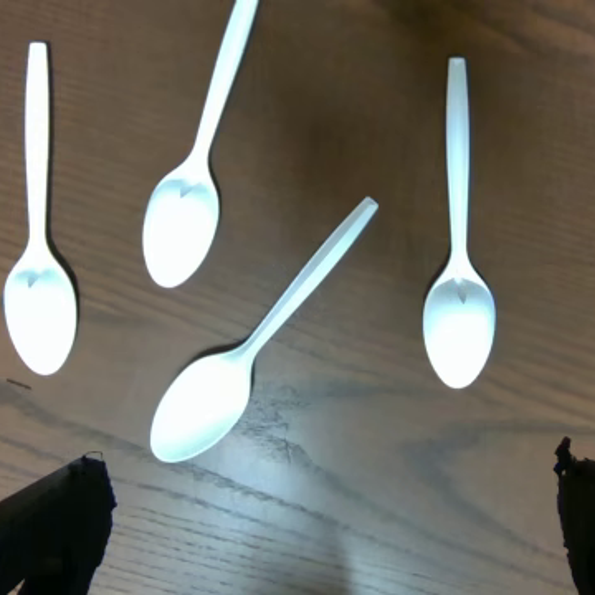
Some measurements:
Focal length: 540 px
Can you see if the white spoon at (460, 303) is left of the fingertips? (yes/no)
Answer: No.
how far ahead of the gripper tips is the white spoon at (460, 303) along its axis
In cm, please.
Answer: 17.9 cm.
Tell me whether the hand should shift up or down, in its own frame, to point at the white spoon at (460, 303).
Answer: Down.
